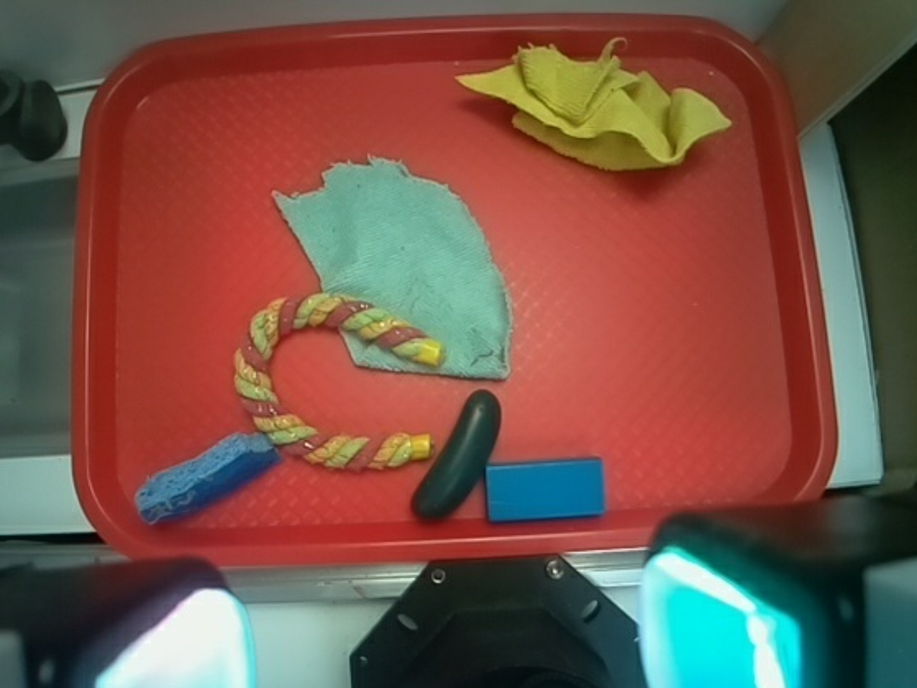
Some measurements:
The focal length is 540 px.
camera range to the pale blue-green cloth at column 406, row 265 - 30.2 centimetres.
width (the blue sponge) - 2.4 centimetres.
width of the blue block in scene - 3.0 centimetres.
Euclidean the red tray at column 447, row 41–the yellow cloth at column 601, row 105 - 10.4 centimetres.
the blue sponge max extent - 7.8 centimetres.
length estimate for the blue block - 6.2 centimetres.
